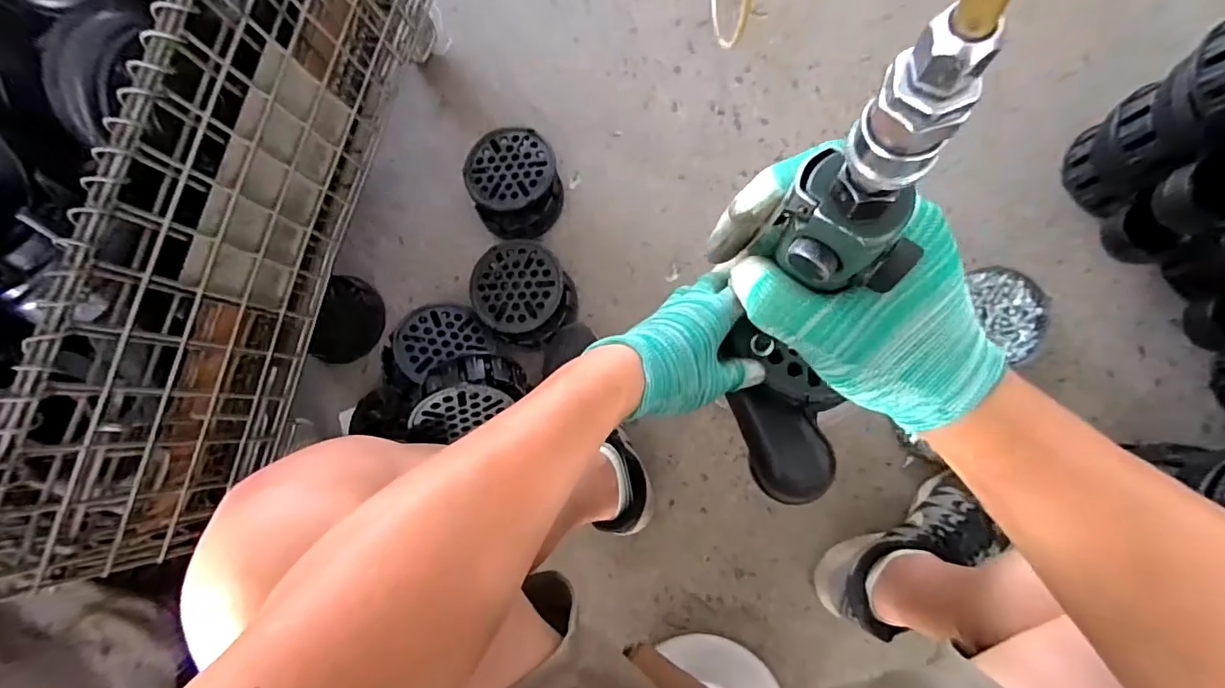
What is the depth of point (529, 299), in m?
0.735
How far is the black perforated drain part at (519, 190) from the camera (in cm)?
78.2
